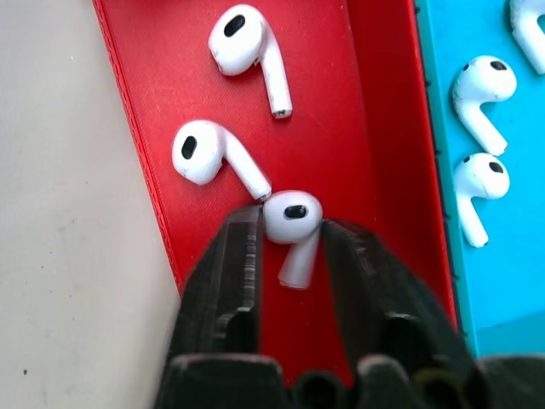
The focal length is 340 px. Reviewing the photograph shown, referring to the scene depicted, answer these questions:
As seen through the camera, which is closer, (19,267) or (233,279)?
(233,279)

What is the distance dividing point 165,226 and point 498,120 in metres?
0.11

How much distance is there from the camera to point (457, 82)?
10.2 cm

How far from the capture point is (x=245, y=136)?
10.2 centimetres

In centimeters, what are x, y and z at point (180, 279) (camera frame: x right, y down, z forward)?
(-2.8, 2.4, 10.6)

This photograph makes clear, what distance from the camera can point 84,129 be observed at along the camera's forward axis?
0.315 feet

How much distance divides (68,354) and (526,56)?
0.17 meters

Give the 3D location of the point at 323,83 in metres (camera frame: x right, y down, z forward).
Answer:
(0.017, -0.036, 0.101)

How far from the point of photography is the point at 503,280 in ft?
0.38

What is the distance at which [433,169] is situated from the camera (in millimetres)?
78

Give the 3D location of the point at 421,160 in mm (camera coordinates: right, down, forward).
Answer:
(37, -11, 81)

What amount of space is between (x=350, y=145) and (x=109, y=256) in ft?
0.27

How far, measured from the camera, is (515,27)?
4.06 inches

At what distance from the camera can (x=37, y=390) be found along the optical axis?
10.6 cm

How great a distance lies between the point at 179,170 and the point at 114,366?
0.07 m

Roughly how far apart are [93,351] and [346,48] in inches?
4.84

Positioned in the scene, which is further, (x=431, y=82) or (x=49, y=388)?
(x=49, y=388)

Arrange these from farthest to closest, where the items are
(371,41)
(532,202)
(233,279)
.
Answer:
(532,202) > (371,41) > (233,279)

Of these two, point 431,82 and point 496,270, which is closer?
point 431,82

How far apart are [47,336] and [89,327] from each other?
0.044 ft

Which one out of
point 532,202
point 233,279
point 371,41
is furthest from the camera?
point 532,202

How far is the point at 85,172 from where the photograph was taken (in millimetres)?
98

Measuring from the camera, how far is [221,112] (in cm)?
9.9
